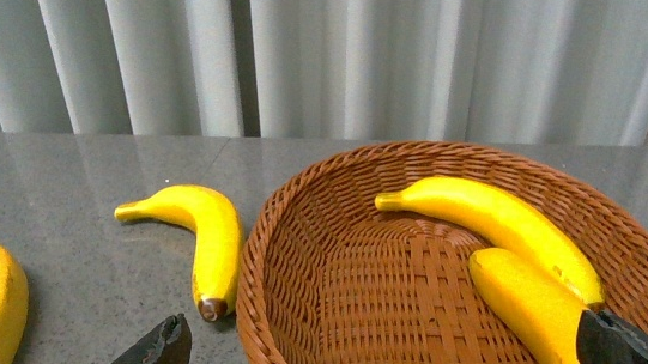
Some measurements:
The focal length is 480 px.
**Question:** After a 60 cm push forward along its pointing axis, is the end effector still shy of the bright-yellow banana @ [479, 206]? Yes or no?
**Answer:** No.

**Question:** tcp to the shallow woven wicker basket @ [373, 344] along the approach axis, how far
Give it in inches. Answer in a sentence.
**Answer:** The approach depth from the fingertips to the shallow woven wicker basket @ [373, 344] is about 5.6 in.

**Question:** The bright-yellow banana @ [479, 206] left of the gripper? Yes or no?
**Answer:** No.

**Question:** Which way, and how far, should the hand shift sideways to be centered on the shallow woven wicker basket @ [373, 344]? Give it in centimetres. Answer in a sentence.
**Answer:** The lateral move that lines the hand up with the shallow woven wicker basket @ [373, 344] is 1.8 cm right.

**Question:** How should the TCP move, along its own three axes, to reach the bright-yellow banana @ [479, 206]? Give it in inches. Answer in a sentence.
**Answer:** Measured from the fingertips in the end effector's frame, the bright-yellow banana @ [479, 206] lies 4.4 in right, 4.5 in down and 10.3 in forward.

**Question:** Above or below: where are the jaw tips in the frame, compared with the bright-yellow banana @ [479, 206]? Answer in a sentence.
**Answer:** The jaw tips appear below the bright-yellow banana @ [479, 206] in the frame.

